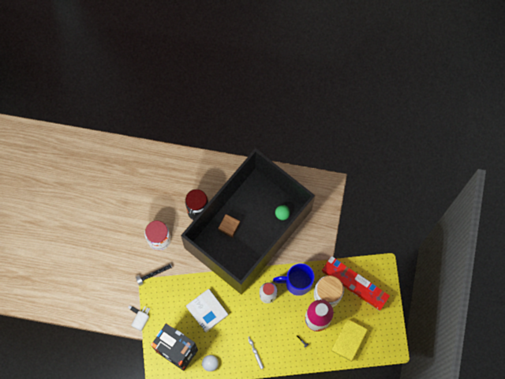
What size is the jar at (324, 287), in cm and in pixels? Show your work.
True size ~ 7.1 cm
Edges: (316, 284), (341, 295)
Size in the image = sqrt((341 - 316)**2 + (295 - 284)**2) = 27 px
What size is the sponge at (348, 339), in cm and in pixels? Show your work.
True size ~ 9.3 cm
Edges: (341, 355), (357, 323)
Size in the image = sqrt((357 - 341)**2 + (355 - 323)**2) = 36 px
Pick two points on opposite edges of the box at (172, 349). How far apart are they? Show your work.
True size ~ 6.9 cm
Edges: (166, 358), (182, 335)
Size in the image = sqrt((182 - 166)**2 + (358 - 335)**2) = 28 px
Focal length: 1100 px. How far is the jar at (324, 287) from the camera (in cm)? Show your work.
Distance from the camera = focal length * true size / size in the image = 1100 * 7.1 / 27 = 289.3 cm
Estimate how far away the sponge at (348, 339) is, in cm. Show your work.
Distance from the camera = focal length * true size / size in the image = 1100 * 9.3 / 36 = 284.2 cm
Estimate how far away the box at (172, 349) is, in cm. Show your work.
Distance from the camera = focal length * true size / size in the image = 1100 * 6.9 / 28 = 271.1 cm
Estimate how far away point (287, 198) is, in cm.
298.5
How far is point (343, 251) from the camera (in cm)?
374.0
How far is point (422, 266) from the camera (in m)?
3.559
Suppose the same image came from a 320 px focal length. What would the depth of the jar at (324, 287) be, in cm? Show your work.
Distance from the camera = focal length * true size / size in the image = 320 * 7.1 / 27 = 84.1 cm
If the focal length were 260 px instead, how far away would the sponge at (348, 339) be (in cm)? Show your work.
Distance from the camera = focal length * true size / size in the image = 260 * 9.3 / 36 = 67.2 cm
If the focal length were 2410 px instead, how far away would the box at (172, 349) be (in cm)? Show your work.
Distance from the camera = focal length * true size / size in the image = 2410 * 6.9 / 28 = 593.9 cm
